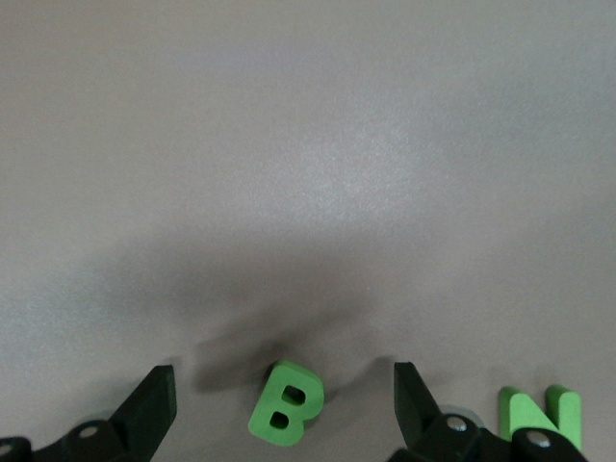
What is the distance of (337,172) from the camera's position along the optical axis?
153 mm

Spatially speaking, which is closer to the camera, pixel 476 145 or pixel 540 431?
pixel 540 431

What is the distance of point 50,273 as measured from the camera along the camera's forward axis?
0.499ft

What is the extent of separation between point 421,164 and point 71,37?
151 mm

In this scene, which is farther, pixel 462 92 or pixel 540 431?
pixel 462 92

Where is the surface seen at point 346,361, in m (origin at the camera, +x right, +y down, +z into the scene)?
(0.015, 0.054, 0.156)

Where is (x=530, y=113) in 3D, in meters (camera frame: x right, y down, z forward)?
(0.092, -0.050, 0.154)

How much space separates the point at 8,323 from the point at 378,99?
0.18m

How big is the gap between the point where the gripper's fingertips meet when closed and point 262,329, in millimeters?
23

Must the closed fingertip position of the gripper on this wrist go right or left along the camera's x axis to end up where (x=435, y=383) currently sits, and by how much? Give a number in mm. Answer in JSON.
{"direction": "right", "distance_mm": 64}

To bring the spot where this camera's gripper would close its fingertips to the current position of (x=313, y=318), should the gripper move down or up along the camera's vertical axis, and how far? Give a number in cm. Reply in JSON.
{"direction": "up", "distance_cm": 2.4}

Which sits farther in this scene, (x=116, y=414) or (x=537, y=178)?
(x=537, y=178)

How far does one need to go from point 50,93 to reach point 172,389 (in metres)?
0.13

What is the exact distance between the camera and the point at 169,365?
0.14m

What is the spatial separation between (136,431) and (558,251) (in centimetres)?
17.3

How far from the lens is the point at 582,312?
157 millimetres

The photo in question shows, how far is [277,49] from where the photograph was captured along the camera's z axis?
0.494 ft

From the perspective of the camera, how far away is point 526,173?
0.15 meters

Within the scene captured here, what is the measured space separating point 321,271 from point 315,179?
0.04 m

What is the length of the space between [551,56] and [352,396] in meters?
0.16

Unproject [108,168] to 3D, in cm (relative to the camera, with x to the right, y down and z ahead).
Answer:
(-8.2, -2.6, 15.1)

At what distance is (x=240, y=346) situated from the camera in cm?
15.5

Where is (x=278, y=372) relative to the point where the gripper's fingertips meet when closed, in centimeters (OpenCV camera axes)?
(-0.2, -0.4, -1.4)

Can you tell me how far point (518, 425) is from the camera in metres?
0.15

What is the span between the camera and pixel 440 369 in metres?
0.16
